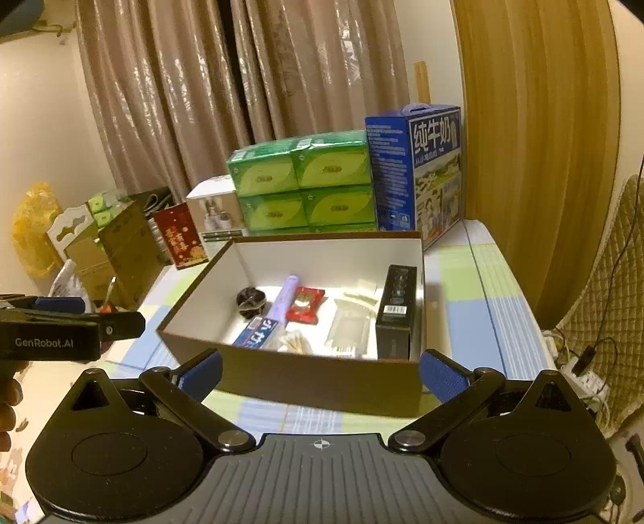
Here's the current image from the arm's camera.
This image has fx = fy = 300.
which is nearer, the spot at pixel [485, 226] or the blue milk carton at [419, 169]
the blue milk carton at [419, 169]
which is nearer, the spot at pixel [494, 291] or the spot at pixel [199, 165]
the spot at pixel [494, 291]
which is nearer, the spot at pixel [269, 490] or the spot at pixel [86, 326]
the spot at pixel [269, 490]
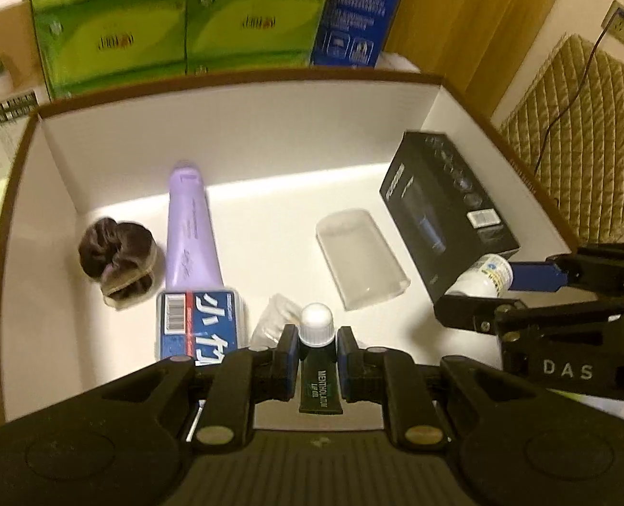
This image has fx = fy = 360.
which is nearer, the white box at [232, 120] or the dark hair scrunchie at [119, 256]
the dark hair scrunchie
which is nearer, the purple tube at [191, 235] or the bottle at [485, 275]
the bottle
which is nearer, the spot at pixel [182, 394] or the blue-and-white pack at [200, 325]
the spot at pixel [182, 394]
